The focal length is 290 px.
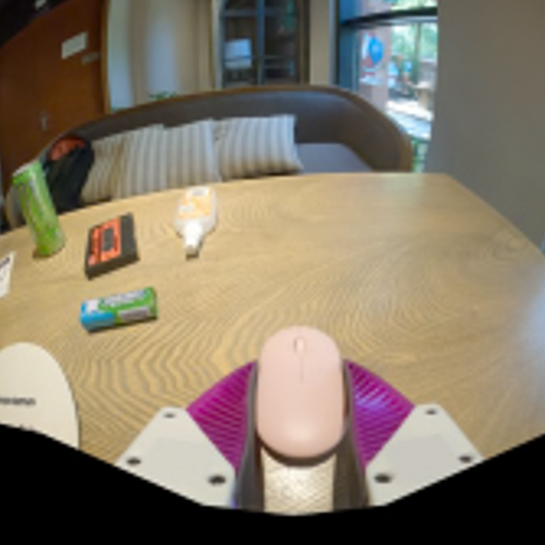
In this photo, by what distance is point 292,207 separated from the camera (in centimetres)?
41.3

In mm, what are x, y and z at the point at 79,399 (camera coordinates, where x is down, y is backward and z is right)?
(114, -186, -172)

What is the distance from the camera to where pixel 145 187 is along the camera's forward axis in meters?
0.984

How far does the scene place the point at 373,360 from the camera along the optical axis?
8.44 inches

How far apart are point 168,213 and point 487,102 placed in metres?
1.025

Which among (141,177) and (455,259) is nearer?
(455,259)

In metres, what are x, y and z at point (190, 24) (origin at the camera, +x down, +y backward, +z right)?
(-2.212, -1.736, -0.808)

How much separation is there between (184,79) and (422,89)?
6.720ft

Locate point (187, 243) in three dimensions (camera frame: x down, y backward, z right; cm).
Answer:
(-3.4, -32.8, -10.1)

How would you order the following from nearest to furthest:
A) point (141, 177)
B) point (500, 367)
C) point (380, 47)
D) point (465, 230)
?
point (500, 367)
point (465, 230)
point (141, 177)
point (380, 47)

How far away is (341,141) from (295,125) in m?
0.230

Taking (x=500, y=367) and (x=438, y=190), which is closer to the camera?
(x=500, y=367)

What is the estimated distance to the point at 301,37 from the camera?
5.901ft

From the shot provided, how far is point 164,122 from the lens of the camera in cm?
117.9

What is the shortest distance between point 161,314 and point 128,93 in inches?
109.46

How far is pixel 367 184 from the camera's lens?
0.474 metres

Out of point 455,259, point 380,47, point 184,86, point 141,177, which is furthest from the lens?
point 184,86

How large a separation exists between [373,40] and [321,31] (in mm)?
531

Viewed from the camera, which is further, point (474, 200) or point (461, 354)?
point (474, 200)

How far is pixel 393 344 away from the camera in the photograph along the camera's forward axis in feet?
0.735

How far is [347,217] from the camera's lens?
38.7 centimetres

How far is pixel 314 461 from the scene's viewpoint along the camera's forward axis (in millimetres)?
156

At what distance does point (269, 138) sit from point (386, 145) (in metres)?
0.465
